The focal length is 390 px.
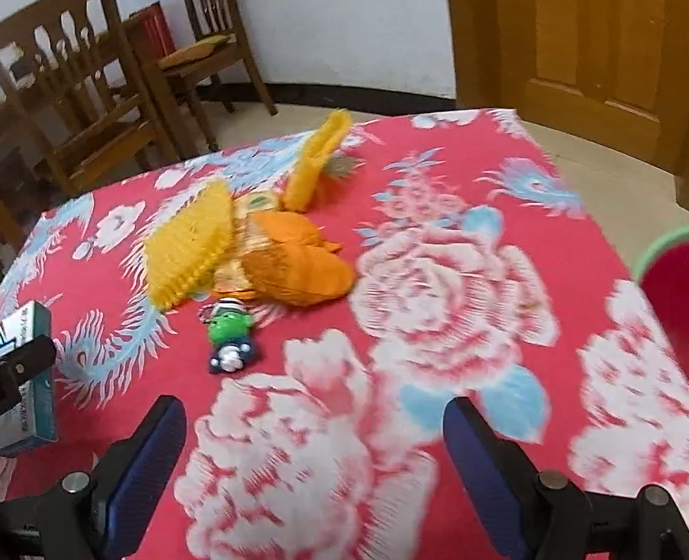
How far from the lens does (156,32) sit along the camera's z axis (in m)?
1.753

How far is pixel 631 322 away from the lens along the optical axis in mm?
179

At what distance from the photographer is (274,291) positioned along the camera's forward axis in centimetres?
20.5

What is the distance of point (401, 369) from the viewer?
0.190 m

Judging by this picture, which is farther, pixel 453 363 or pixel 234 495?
pixel 453 363

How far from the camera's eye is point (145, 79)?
109.5cm

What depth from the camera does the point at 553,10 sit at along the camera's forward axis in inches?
39.22

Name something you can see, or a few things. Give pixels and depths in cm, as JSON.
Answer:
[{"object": "small green-headed figure keychain", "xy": [230, 340], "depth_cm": 20.4}]

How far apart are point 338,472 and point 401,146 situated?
0.902 ft

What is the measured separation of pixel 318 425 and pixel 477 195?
0.196 metres

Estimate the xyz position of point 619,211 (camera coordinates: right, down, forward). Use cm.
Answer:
(86.3, -22.3, 99.9)

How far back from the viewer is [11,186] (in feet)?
3.509

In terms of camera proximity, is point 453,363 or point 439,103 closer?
point 453,363

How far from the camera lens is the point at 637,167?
112.0 centimetres

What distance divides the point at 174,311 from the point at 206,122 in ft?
5.124

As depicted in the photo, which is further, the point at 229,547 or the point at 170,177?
the point at 170,177

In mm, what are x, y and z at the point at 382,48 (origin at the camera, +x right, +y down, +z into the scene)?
(163, -917, 1365)

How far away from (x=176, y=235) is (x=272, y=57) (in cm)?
178.1
